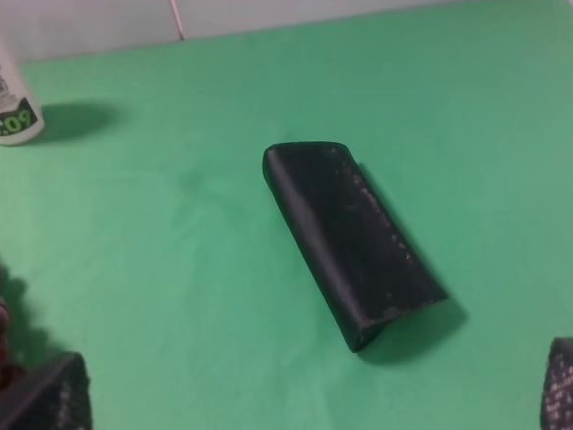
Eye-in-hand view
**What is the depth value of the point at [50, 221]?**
around 45.5 centimetres

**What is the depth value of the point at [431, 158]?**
around 46.3 centimetres

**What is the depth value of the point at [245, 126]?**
around 51.1 centimetres

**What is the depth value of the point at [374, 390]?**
around 33.8 centimetres

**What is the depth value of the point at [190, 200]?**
around 45.6 centimetres

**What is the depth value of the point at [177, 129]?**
around 51.6 centimetres

